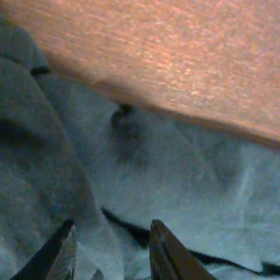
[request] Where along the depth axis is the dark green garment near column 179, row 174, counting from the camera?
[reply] 16.8 cm
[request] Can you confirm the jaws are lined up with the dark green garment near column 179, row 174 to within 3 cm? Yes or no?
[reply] no
